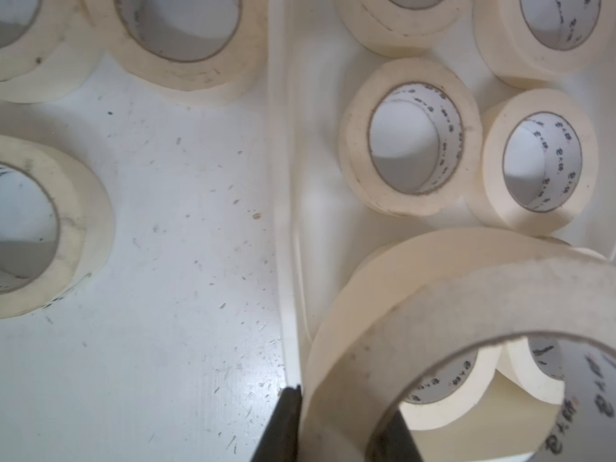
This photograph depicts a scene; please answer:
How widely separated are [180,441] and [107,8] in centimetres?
31.0

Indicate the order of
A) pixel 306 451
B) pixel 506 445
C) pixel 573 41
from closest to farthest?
pixel 306 451, pixel 506 445, pixel 573 41

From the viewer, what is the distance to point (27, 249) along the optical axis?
0.252 m

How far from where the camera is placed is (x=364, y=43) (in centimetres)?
25.0

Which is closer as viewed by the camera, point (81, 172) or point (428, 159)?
point (81, 172)

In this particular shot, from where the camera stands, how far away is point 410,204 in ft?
0.762

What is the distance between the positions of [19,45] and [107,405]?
0.817 ft

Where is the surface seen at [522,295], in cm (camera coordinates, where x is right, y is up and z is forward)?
(4.8, -1.3, 6.3)

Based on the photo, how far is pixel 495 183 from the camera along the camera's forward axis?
9.33 inches

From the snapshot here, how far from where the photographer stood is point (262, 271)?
0.873ft

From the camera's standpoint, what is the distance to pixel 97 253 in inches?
9.45

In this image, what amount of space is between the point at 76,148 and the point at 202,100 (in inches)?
4.04

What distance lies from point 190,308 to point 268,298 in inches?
2.51

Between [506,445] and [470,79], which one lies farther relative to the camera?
[470,79]

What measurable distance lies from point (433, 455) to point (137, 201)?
11.10 inches

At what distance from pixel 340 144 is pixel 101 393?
0.271 metres

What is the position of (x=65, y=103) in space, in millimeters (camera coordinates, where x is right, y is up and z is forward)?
(-179, 89, 246)

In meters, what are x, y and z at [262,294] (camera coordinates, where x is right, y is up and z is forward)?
(-0.038, -0.052, 0.268)

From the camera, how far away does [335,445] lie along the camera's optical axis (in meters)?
0.071

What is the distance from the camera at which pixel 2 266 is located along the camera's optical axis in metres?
0.251

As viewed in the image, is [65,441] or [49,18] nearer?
[49,18]

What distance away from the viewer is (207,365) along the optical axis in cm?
26.9

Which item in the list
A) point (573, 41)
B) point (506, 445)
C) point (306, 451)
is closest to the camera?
point (306, 451)
